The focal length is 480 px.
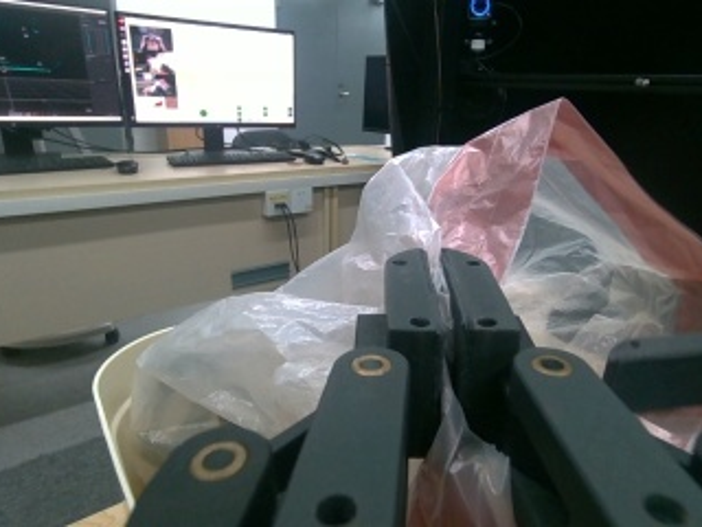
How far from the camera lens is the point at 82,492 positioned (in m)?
1.247

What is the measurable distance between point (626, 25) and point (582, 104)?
0.192 meters

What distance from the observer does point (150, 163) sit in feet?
5.295

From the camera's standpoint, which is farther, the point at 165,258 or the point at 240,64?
the point at 240,64

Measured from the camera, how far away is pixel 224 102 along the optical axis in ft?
5.784

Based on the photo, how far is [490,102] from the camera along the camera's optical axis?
143.5 cm

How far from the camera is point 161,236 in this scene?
1.434 m

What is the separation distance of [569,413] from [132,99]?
1.819 m

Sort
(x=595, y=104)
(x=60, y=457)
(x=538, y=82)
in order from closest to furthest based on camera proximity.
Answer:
(x=595, y=104) < (x=538, y=82) < (x=60, y=457)

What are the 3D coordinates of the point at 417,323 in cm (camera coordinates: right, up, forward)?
(1.2, -1.1, 8.3)

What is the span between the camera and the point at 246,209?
5.083 ft

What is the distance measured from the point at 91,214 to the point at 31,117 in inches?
18.11

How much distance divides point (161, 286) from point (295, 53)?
99.9cm

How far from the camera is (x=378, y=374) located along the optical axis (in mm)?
70

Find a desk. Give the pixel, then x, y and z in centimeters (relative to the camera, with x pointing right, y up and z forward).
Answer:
[82, 220], at (-71.1, 11.4, 131.1)

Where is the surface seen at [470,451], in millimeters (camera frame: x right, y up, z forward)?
(21, -32, 81)

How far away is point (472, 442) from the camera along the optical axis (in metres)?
0.082

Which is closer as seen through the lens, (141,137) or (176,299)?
(176,299)
